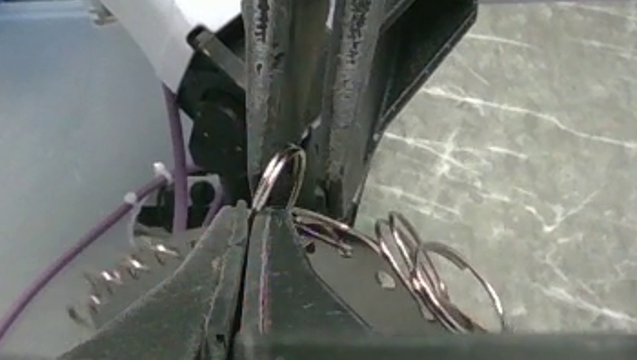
Operator: Which is nearer to us in this shot, pixel x=8, y=33 or pixel x=164, y=333?
Robot: Pixel x=164, y=333.
Operator: Checking: how far is pixel x=24, y=300 from my camera right now?
Robot: About 49.7cm.
Operator: Pixel x=565, y=0: more than 100cm from the lens or not? Return a boolean.
Robot: False
